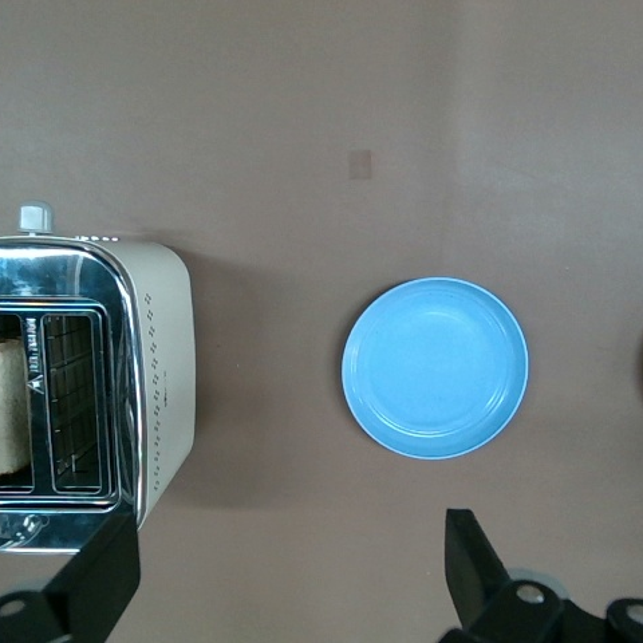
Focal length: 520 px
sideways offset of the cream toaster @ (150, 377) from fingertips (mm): 130 to the left
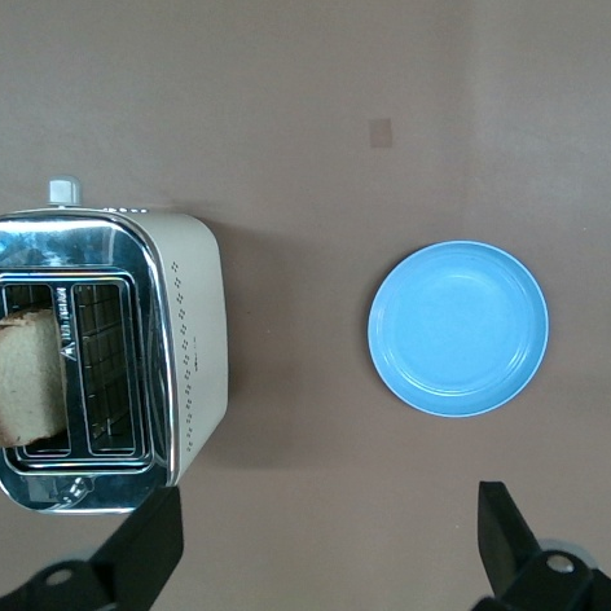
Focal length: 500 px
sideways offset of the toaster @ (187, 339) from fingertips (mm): 142 to the left
